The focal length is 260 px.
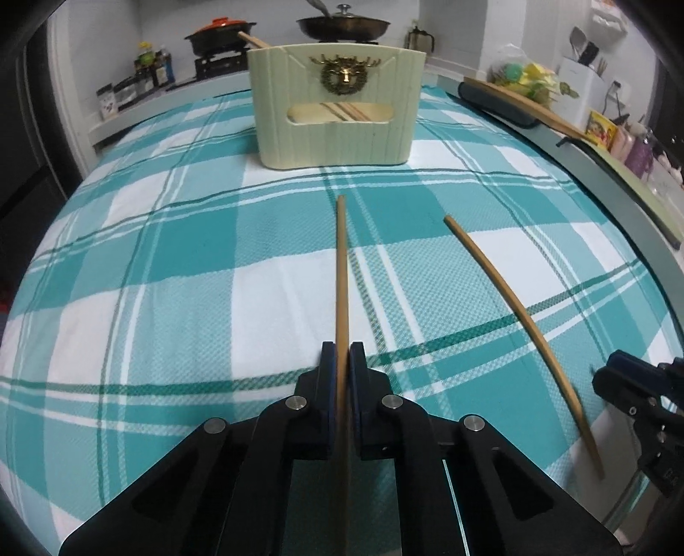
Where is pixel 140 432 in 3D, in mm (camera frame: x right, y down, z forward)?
(-104, 78, 92)

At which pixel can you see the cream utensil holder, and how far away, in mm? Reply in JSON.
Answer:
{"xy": [337, 111], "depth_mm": 196}

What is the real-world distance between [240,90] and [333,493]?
28.87 inches

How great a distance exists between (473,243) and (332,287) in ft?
0.363

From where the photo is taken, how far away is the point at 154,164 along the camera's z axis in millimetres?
269

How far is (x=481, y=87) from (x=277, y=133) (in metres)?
0.537

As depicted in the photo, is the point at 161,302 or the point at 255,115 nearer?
the point at 161,302

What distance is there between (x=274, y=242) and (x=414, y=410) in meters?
0.138

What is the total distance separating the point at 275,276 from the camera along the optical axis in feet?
0.514

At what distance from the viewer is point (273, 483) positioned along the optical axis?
0.047 meters

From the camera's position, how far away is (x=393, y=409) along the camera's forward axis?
74 mm

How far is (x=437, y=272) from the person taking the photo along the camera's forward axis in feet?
0.530

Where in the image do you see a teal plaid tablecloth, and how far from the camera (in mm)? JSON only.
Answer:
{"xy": [170, 265], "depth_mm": 161}

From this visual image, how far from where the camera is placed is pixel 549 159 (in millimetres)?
330

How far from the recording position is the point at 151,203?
0.688 ft

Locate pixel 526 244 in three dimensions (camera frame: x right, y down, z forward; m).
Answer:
(0.161, -0.033, 0.184)

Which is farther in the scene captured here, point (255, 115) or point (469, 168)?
point (469, 168)

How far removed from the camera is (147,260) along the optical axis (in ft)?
0.535

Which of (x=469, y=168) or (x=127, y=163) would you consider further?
(x=127, y=163)
